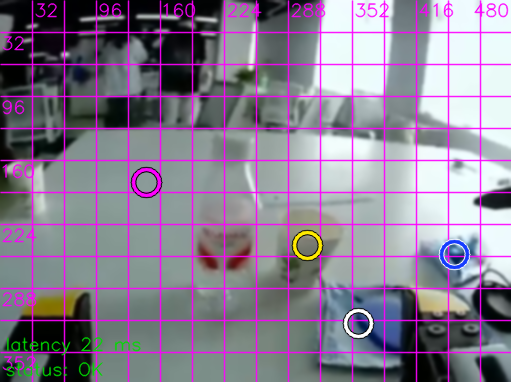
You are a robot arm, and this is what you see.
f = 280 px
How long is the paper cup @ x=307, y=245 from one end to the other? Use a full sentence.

The object referred to as the paper cup @ x=307, y=245 is roughly 0.089 m long.

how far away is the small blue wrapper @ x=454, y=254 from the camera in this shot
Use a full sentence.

The small blue wrapper @ x=454, y=254 appears at a camera distance of 0.323 m.

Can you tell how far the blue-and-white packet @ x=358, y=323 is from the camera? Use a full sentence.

The z-distance from the camera to the blue-and-white packet @ x=358, y=323 is 0.241 m.

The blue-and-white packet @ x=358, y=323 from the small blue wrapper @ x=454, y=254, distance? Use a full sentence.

The actual distance between the blue-and-white packet @ x=358, y=323 and the small blue wrapper @ x=454, y=254 is close to 0.228 m.

